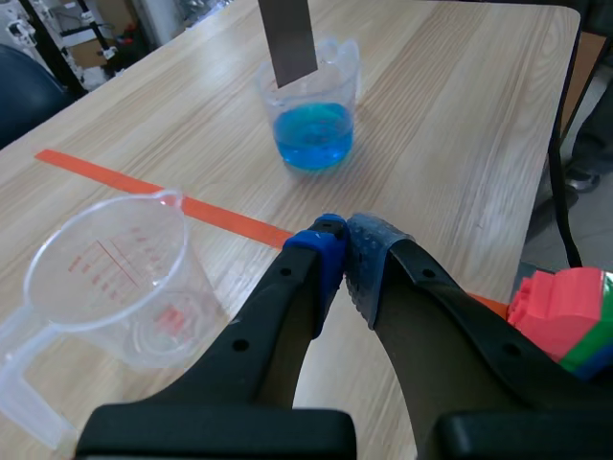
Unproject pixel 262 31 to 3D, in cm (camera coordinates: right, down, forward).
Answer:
(-7.9, -34.6, 62.9)

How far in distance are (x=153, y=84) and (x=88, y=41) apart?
179.3 centimetres

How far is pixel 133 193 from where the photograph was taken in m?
0.382

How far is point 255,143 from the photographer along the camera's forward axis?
41.3cm

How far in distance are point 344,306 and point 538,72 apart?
387mm

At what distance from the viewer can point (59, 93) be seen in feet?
1.962

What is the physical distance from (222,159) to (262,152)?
0.143 ft

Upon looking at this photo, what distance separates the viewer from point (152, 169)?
1.331 ft

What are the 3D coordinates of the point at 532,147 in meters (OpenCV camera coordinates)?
(0.210, -0.085, 0.354)

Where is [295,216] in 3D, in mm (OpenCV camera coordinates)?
(-13, -18, 332)

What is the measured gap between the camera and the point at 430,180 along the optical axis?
1.116 feet

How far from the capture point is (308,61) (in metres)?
0.314

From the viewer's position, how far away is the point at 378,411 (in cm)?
21.7

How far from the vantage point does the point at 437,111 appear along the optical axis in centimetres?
41.0

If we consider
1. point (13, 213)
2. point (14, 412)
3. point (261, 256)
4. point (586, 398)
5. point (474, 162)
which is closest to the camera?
point (586, 398)

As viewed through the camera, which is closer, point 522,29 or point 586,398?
point 586,398

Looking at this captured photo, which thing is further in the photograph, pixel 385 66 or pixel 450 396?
pixel 385 66

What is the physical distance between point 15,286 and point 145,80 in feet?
1.206

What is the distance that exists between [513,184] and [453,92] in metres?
0.163

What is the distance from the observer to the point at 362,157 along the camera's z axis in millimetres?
373

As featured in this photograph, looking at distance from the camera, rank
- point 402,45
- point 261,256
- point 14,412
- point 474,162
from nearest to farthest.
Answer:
point 14,412 < point 261,256 < point 474,162 < point 402,45

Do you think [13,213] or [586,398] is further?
[13,213]

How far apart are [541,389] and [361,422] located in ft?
0.585
